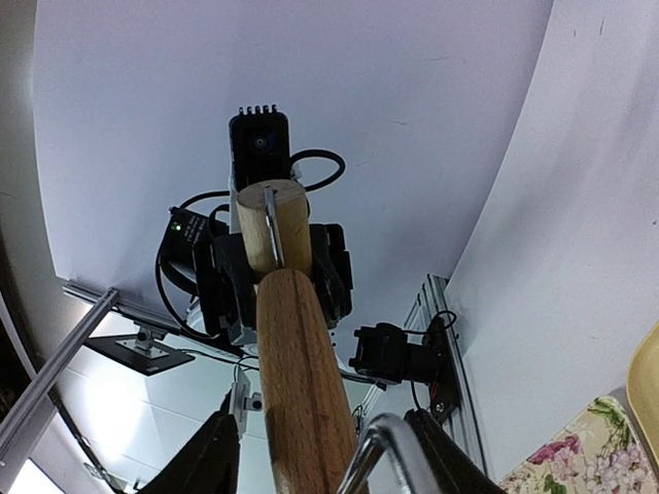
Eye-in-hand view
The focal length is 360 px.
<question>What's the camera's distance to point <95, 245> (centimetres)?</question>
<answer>From the lens, point <95, 245> is about 74.1 centimetres away.</answer>
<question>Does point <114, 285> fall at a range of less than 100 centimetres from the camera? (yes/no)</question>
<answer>Yes</answer>
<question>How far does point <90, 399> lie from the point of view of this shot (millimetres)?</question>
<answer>The distance between the lens and point <90, 399> is 1628 millimetres.</answer>
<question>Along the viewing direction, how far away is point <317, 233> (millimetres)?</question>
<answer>The range from the camera to point <317, 233> is 205 millimetres.</answer>
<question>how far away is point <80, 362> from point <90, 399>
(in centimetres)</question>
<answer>The Euclidean distance from point <90, 399> to point <80, 362> measures 38.2 centimetres.</answer>
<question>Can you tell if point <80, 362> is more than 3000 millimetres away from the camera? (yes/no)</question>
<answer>No</answer>
